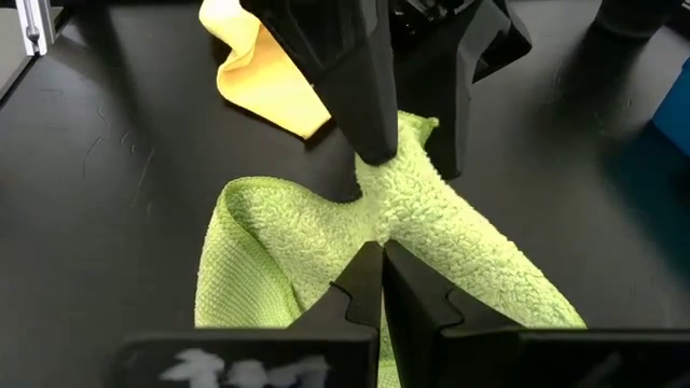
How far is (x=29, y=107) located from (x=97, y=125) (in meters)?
0.07

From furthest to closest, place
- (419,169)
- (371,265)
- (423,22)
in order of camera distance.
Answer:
(423,22) → (419,169) → (371,265)

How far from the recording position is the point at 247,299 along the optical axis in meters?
0.15

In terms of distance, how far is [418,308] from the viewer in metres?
0.07

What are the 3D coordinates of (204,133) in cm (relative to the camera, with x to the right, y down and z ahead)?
(-11.3, -4.9, 27.7)

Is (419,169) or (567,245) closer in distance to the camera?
(419,169)

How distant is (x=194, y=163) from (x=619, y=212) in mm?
306

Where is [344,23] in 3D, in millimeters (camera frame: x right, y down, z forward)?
(-1, -53, 107)

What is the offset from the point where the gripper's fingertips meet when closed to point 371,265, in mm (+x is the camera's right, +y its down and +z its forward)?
(-5, -1, -24)

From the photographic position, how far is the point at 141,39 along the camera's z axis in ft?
1.18

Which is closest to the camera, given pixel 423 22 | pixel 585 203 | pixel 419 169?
pixel 419 169

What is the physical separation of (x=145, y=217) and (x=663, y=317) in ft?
1.05

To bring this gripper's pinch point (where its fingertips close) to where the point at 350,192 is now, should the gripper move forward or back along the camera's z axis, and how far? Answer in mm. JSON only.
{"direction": "forward", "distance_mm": 136}

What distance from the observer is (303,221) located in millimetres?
142

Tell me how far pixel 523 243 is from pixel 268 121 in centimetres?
21.1

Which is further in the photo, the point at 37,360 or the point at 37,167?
the point at 37,167

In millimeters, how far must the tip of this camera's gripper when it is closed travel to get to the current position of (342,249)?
29

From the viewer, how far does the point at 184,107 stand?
0.29m

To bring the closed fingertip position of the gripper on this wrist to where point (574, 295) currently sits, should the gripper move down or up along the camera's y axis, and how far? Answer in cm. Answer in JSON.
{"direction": "down", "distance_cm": 4.1}

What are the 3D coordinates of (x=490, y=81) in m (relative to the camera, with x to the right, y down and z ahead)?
(0.138, -0.110, 0.335)

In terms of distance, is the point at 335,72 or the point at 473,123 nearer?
the point at 335,72

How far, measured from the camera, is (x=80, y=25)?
14.69 inches

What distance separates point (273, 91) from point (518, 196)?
21.5 centimetres

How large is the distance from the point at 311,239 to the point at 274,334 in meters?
0.11

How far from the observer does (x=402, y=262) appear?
0.285ft

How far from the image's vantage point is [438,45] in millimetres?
148

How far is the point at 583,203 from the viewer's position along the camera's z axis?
24.7 centimetres
